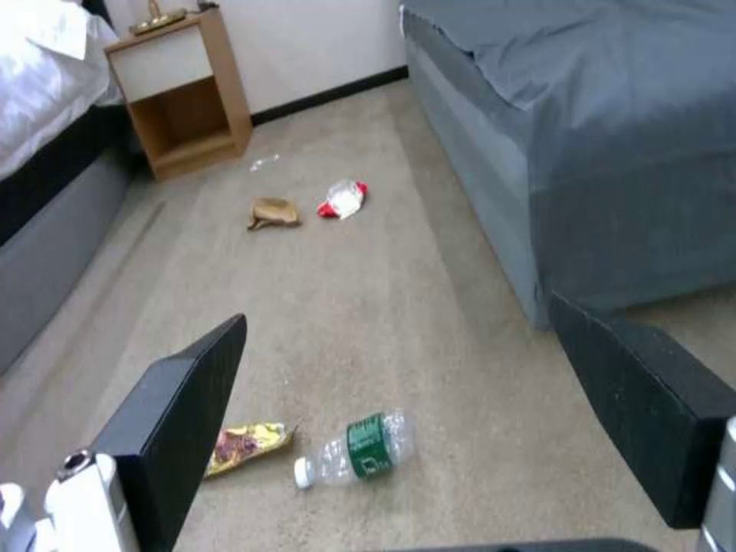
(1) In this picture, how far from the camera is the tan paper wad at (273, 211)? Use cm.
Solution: 113.3
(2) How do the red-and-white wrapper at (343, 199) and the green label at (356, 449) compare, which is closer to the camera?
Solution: green label
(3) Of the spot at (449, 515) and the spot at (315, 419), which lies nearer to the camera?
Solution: spot at (449, 515)
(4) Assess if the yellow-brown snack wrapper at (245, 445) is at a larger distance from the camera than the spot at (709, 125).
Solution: Yes
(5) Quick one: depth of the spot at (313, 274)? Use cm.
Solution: 94.5
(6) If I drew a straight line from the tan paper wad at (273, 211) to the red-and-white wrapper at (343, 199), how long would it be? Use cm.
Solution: 21.2
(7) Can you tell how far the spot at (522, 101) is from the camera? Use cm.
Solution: 52.4
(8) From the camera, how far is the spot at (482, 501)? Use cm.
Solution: 50.0
